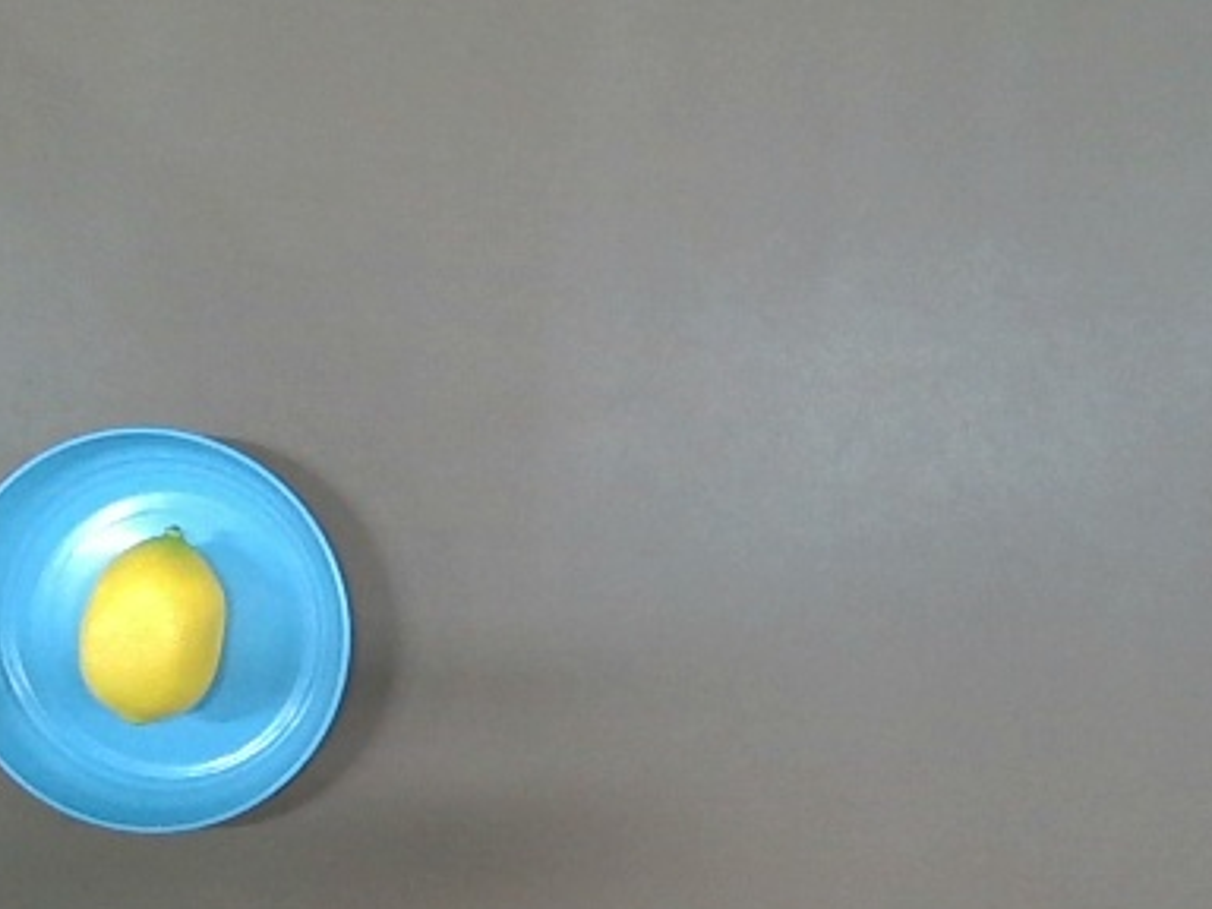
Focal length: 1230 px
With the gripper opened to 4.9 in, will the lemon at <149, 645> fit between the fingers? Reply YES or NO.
YES.
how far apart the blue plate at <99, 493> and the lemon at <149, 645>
About 4.0 in.
